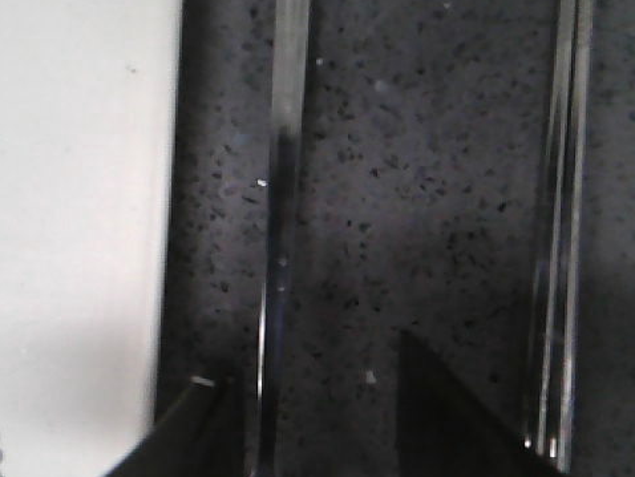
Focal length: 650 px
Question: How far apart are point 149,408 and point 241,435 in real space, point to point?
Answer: 5.9 centimetres

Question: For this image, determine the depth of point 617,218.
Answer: 16.4 centimetres

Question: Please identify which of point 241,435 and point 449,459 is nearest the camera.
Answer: point 449,459

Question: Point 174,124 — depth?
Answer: 15.0 centimetres

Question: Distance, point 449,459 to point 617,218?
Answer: 10.6 centimetres

